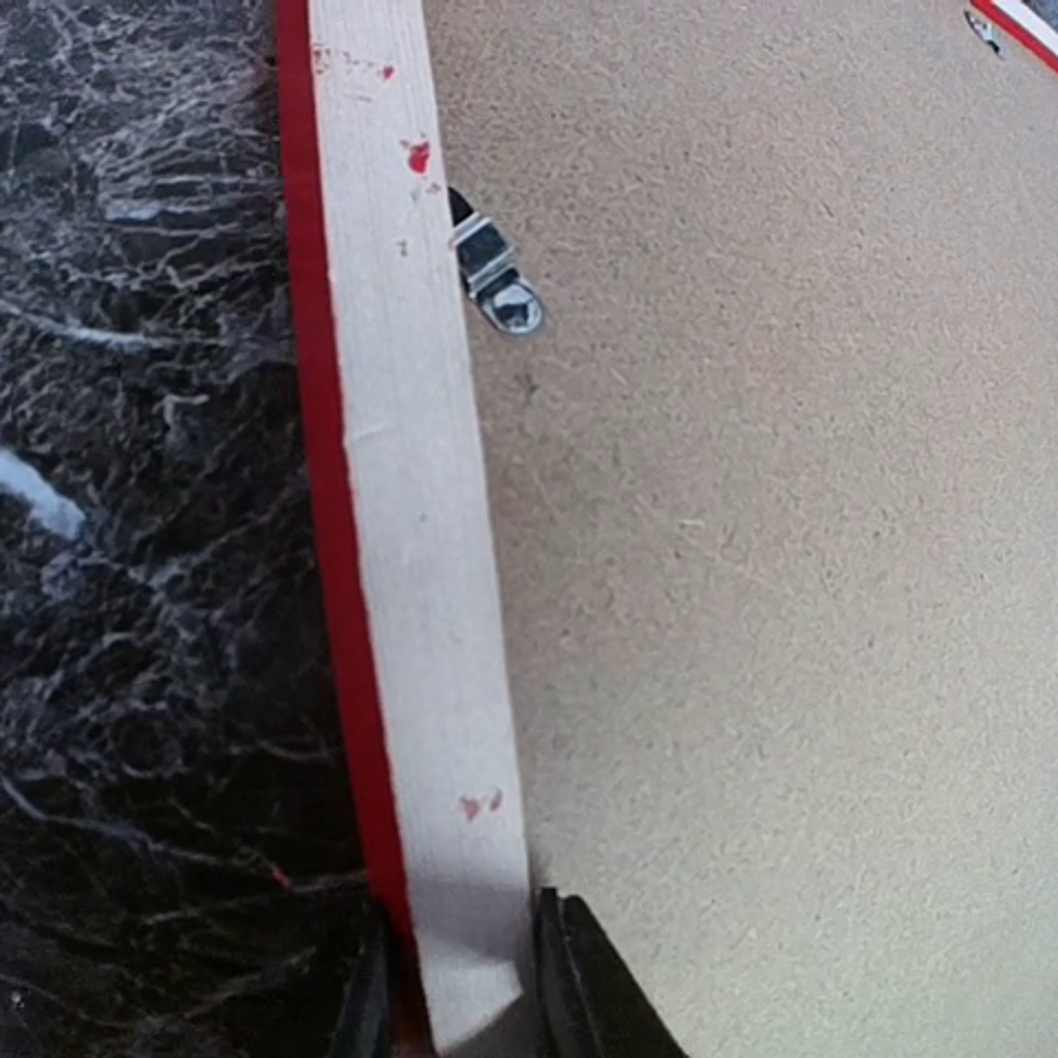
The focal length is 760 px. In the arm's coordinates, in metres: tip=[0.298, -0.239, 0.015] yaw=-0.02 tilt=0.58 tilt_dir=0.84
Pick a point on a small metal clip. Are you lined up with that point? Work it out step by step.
Small metal clip: pixel (488, 258)
Going straight down, the gripper lands at: (464, 932)
Error right in the picture ~ 0.006 m
Error up in the picture ~ 0.090 m
Picture right, in the arm's axes = (cos(yaw), sin(yaw)) = (cos(-0.02), sin(-0.02)) = (1.000, -0.020)
Picture up, in the arm's axes = (-sin(yaw), cos(yaw)) = (0.020, 1.000)
Move = error right * picture right + error up * picture up = 0.006 * (1.000, -0.020) + 0.090 * (0.020, 1.000) = (0.008, 0.090) m
Goal = tip + move = (0.298, -0.239) + (0.008, 0.090) = (0.306, -0.149) m
Distance to move = sqrt(0.008**2 + 0.090**2) = 0.090 m
Lined up (within 0.02 m)? 0.090 >= 0.02, so no
